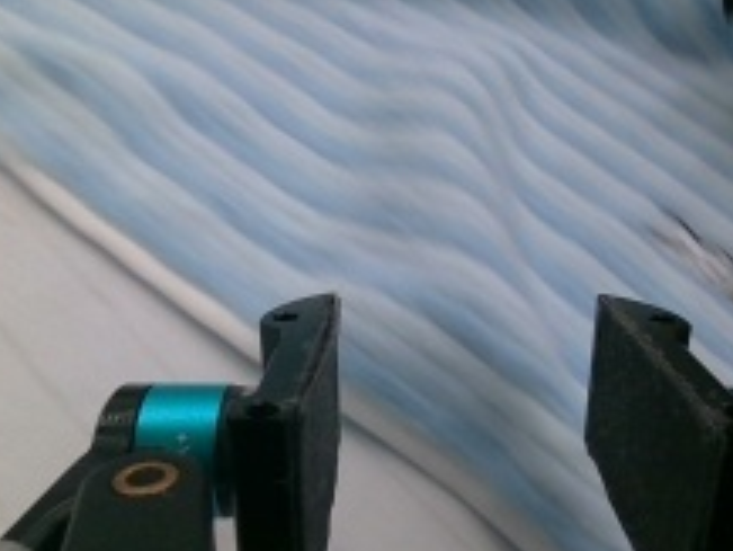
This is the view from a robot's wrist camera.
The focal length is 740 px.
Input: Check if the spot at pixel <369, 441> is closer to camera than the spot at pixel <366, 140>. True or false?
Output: True.
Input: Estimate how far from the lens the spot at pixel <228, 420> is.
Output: 0.073 m.
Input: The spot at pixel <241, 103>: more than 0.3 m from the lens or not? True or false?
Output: False.
